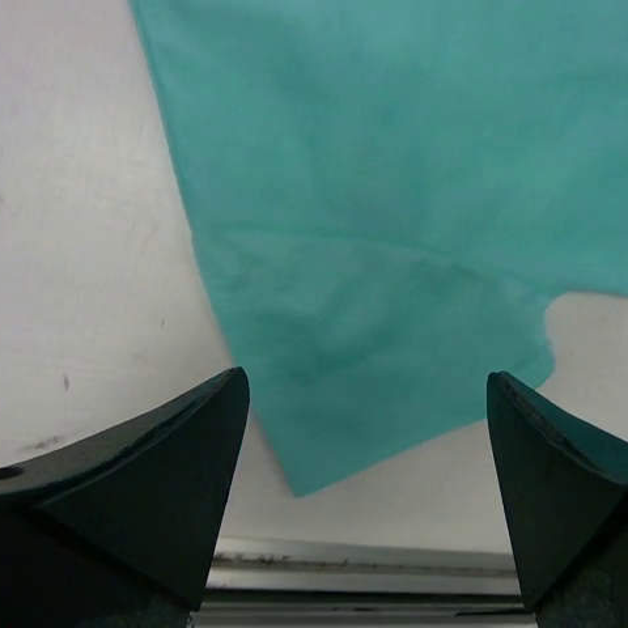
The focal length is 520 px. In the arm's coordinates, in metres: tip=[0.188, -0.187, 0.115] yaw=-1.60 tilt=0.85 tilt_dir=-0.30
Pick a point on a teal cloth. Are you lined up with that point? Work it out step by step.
Teal cloth: pixel (407, 170)
Spot straight below the gripper: (315, 339)
Error right in the image ≈ 0.045 m
Error up in the image ≈ 0.082 m
Image right, in the arm's axes = (cos(yaw), sin(yaw)) = (cos(-1.60), sin(-1.60)) = (-0.029, -1.000)
Image up, in the arm's axes = (-sin(yaw), cos(yaw)) = (1.000, -0.029)
Move = error right · image right + error up · image up = 0.045 · (-0.029, -1.000) + 0.082 · (1.000, -0.029) = (0.081, -0.047) m
Goal = tip + move = (0.188, -0.187) + (0.081, -0.047) = (0.269, -0.234) m
Length of the move = √(0.081² + (-0.047)²) = 0.094 m
Lined up (within 0.02 m)? 0.094 ≥ 0.02, so no
